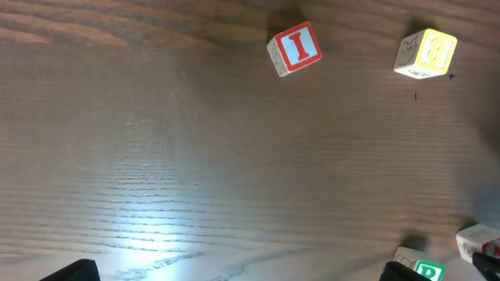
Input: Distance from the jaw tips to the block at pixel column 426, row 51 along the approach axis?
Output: Around 0.190 metres forward.
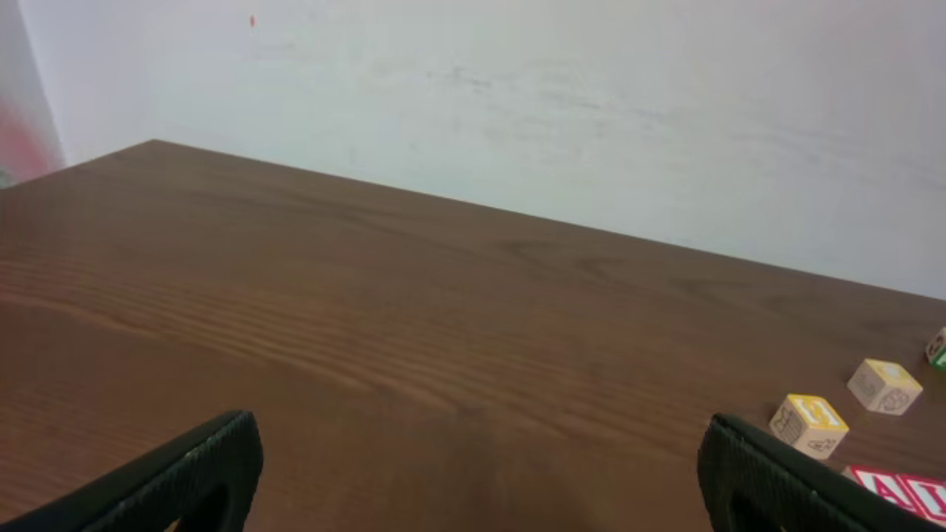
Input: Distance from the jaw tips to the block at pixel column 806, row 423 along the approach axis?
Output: Around 0.169 metres forward.
